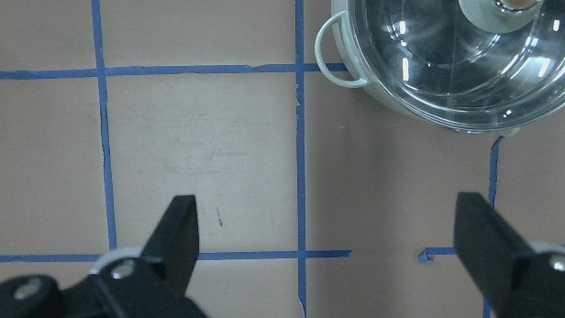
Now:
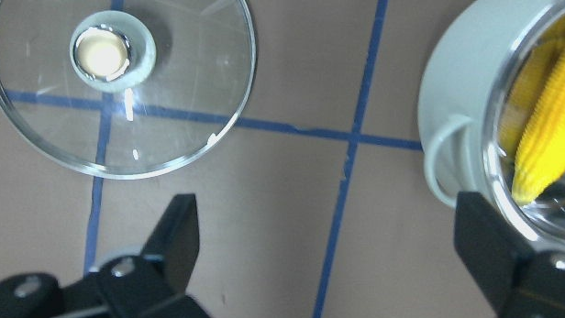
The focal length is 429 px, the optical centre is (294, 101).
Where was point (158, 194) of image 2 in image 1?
[153, 139]
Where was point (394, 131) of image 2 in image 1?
[333, 56]
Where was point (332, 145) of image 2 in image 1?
[283, 76]
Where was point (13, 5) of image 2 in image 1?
[23, 9]
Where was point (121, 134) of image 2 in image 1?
[116, 94]
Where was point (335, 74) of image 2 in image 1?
[273, 17]
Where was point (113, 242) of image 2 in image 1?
[125, 182]
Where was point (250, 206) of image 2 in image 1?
[227, 138]
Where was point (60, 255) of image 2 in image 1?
[88, 198]
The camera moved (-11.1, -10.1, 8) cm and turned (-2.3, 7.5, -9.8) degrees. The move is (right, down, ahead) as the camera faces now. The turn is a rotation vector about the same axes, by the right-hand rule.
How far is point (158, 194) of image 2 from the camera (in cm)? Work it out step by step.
In image 1: (153, 139)
Lens distortion: small
Without the rotation = (153, 139) rotated by (2.3, -7.5, 9.8) degrees = (85, 93)
Parallax in y = 93 - 194 = -101 px
Pixels from centre = 93 - 101 = -8 px
Depth = (focal length · move down - pixels from centre · move ahead) / parallax = (429 · (-10.1) - (-8) · 8) / (-101) = (-4332.9 - (-64)) / (-101) = -4268.9 / (-101) = 42.3 cm
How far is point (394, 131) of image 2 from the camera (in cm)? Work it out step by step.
In image 1: (333, 56)
Lens distortion: small
Without the rotation = (333, 56) rotated by (2.3, -7.5, 9.8) degrees = (286, 41)
Parallax in x = 286 - 394 = -108 px
Pixels from centre = 286 - 294 = -8 px
Depth = (focal length · move right - pixels from centre · move ahead) / parallax = (429 · (-11.1) - (-8) · 8) / (-108) = (-4761.9 - (-64)) / (-108) = -4697.9 / (-108) = 43.5 cm
